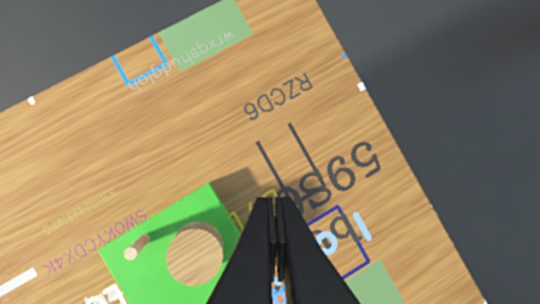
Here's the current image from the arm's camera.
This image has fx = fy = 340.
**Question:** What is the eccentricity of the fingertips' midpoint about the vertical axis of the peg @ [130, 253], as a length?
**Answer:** 8.8 cm

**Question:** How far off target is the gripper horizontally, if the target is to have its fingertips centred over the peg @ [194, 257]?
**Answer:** 6.0 cm

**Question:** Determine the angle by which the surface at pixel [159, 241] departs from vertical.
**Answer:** 90°

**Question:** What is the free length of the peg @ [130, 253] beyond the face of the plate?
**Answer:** 4.0 cm

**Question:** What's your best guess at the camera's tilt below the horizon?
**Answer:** 82°

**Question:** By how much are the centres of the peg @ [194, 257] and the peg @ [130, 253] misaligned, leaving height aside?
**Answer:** 4.1 cm

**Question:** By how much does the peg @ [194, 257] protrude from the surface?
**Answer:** 3.0 cm

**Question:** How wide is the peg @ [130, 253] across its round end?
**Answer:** 0.8 cm

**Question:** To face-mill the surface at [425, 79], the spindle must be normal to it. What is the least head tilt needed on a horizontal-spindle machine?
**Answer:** 90°

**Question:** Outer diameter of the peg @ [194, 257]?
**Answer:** 3.8 cm

